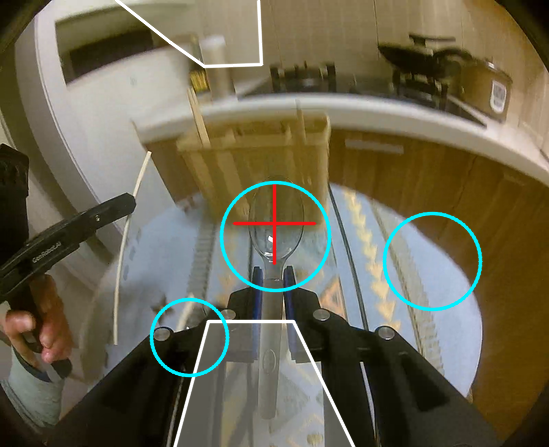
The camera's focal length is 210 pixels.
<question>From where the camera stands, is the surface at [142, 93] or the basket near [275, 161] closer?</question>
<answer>basket near [275, 161]</answer>
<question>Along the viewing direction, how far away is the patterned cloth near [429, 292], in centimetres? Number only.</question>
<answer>20.4</answer>
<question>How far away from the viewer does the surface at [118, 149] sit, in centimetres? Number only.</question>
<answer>49.2</answer>
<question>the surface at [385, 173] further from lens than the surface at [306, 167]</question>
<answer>yep</answer>
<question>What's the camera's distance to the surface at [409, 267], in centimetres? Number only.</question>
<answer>23.3</answer>
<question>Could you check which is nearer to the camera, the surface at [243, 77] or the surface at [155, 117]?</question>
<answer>surface at [155, 117]</answer>
